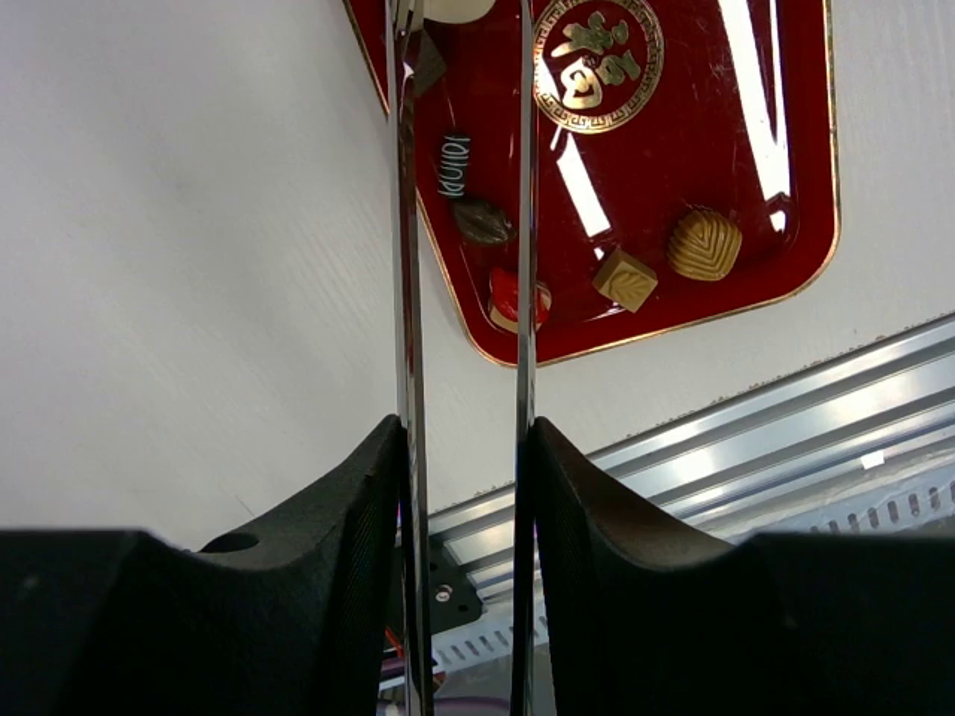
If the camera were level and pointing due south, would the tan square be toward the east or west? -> West.
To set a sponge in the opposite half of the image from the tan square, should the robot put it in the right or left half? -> Left.
